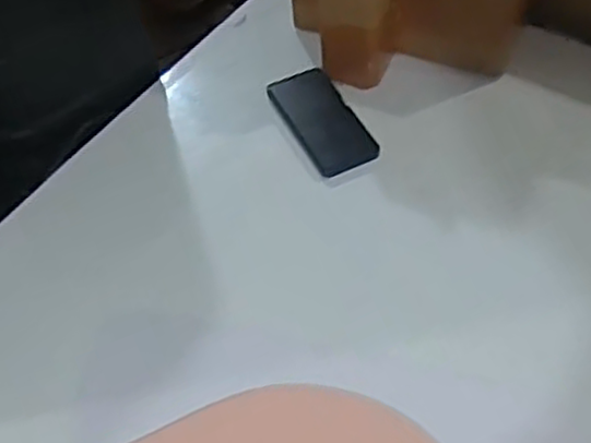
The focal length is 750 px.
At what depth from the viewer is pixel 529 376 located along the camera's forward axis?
73.0cm

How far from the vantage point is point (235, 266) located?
2.742 feet

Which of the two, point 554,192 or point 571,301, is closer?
point 571,301

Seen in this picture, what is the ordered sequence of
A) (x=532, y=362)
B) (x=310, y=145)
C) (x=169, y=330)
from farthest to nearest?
(x=310, y=145) → (x=169, y=330) → (x=532, y=362)

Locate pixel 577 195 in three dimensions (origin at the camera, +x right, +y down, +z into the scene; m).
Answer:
(0.318, -0.029, 0.835)

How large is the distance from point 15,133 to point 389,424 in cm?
55.3

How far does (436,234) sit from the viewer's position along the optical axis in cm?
82.2

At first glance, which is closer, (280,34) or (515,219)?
(515,219)

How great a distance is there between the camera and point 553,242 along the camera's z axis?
31.45 inches

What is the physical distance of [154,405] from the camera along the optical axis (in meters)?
0.755

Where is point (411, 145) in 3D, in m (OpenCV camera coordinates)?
(0.136, -0.088, 0.874)

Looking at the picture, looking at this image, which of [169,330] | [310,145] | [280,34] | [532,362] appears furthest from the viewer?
[280,34]

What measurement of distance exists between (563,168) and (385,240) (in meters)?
0.225

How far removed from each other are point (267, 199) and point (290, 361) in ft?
0.650

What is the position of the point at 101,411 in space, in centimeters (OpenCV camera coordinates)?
(-19.7, 19.4, 75.7)

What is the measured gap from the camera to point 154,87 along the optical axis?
3.247ft

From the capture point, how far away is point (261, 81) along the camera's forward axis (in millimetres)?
980

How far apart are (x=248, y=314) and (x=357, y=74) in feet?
1.110

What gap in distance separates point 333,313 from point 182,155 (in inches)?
10.92

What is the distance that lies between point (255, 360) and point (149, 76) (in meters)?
0.415

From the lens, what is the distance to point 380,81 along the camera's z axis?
95.5 cm

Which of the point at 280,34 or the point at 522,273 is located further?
the point at 280,34

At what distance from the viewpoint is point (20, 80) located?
2.849ft
